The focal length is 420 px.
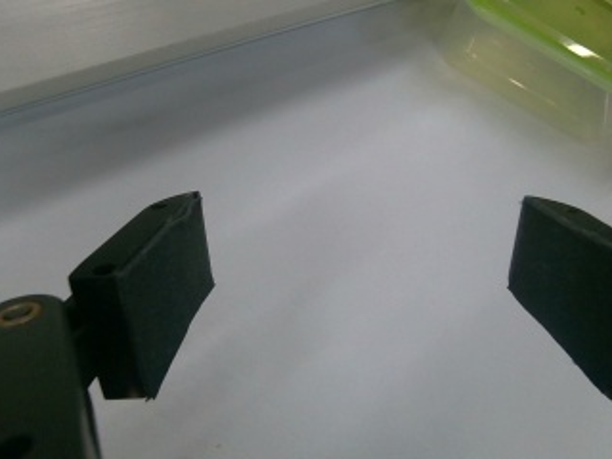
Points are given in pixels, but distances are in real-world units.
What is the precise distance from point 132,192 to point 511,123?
225 millimetres

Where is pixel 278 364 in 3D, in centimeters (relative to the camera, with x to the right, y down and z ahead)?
(-1.0, 5.2, 16.1)

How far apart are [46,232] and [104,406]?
0.069 meters

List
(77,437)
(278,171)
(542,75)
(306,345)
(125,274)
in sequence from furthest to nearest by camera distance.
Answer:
(542,75) > (278,171) > (306,345) > (125,274) > (77,437)

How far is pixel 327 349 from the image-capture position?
0.552ft

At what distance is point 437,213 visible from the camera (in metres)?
0.212

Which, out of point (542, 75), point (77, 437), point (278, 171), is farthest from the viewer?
point (542, 75)

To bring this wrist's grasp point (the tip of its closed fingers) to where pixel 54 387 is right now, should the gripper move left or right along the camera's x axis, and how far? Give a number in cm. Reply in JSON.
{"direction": "left", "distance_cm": 4.4}

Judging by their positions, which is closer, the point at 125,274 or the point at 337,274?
the point at 125,274

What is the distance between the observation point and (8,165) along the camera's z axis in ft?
0.562

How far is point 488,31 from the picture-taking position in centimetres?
27.9

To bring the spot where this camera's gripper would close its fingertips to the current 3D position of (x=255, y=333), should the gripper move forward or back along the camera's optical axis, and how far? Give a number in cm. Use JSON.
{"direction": "forward", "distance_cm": 5.7}

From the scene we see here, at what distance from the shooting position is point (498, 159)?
0.240 m

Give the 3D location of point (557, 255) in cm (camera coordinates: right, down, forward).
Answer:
(5.5, 0.6, 8.7)

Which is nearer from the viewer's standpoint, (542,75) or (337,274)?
(337,274)

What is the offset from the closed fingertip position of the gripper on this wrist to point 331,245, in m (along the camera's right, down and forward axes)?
(0.000, 0.012, 0.082)

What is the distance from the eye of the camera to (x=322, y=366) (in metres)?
0.165

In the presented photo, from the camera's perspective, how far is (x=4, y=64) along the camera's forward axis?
0.175 metres

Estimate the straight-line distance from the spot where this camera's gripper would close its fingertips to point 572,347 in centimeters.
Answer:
5.9

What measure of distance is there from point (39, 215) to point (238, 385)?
10.0 cm

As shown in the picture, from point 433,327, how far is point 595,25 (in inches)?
8.72

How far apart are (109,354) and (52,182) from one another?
125 millimetres

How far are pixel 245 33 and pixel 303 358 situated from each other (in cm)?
16.6

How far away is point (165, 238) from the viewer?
85 millimetres

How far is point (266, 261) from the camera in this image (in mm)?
179

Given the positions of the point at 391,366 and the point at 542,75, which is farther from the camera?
the point at 542,75

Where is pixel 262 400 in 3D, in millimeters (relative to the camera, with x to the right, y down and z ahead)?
(-16, 63, 154)
